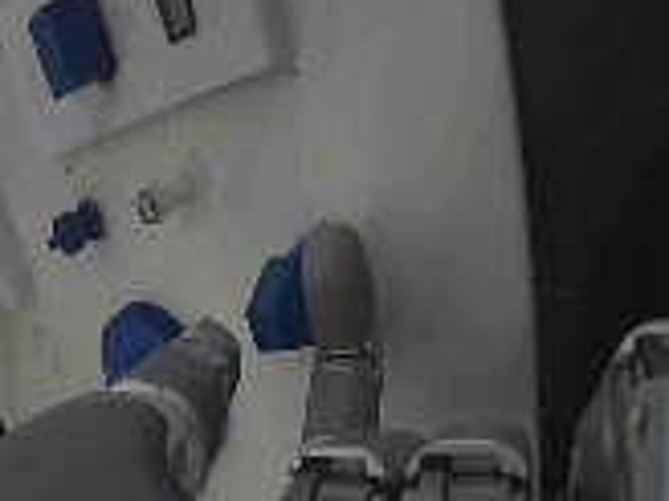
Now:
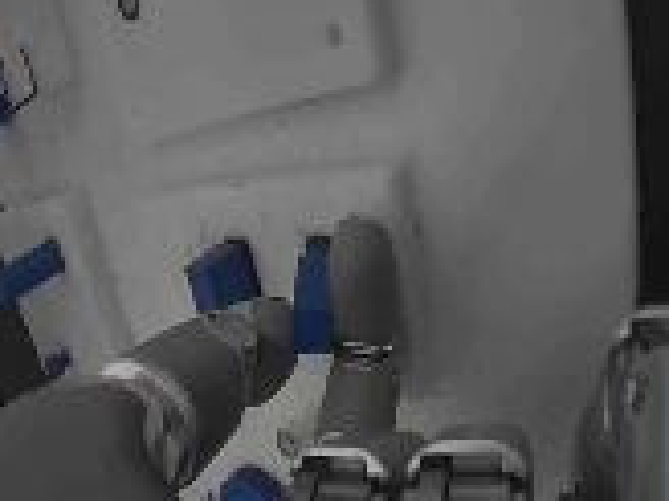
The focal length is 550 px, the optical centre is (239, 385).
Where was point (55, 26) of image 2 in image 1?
out of view
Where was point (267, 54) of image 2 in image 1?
out of view
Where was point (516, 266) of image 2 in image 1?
out of view
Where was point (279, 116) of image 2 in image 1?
out of view
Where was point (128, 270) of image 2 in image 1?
out of view
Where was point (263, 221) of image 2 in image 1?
out of view
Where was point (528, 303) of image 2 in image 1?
out of view
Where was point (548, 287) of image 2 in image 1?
out of view
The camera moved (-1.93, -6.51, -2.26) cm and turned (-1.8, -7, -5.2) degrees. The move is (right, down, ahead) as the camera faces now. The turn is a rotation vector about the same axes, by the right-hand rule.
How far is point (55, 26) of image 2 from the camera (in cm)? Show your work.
Match in image 1: out of view, so can't triangulate
Depth ≈ 20.2 cm
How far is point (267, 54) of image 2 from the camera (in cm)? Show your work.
Match in image 1: out of view, so can't triangulate
Depth ≈ 12.6 cm
